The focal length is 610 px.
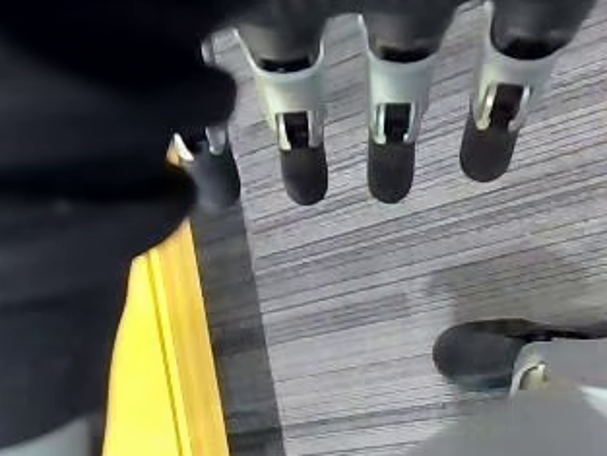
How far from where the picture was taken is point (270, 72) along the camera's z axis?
0.16 m

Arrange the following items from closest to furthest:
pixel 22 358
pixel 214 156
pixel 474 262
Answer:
pixel 22 358, pixel 214 156, pixel 474 262

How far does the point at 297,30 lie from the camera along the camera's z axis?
0.406ft

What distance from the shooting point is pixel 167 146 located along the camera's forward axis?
2.78 inches

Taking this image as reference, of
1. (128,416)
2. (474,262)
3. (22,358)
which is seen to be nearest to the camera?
(22,358)

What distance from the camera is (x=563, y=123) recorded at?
585 millimetres

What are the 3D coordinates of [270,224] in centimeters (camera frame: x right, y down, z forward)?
(-3.9, -0.3, 72.1)

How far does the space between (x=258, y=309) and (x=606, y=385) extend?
460mm

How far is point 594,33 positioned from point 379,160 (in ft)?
1.51

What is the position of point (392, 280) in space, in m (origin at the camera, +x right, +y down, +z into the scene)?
(0.093, 0.056, 0.647)

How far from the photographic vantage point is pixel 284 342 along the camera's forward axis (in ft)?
2.30

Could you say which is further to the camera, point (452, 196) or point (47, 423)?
point (452, 196)

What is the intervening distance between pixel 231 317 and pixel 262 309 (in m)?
0.04

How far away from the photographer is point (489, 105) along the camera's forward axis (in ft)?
0.56

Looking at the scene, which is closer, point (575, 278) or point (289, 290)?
point (575, 278)

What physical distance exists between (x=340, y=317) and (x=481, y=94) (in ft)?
1.70

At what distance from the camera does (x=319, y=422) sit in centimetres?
67.2

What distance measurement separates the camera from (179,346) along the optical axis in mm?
509

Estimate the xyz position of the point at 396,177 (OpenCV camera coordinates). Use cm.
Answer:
(3.2, -1.7, 21.8)

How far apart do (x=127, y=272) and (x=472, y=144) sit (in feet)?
0.46

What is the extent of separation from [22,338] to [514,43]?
4.87 inches

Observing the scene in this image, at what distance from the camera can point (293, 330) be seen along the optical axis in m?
0.70
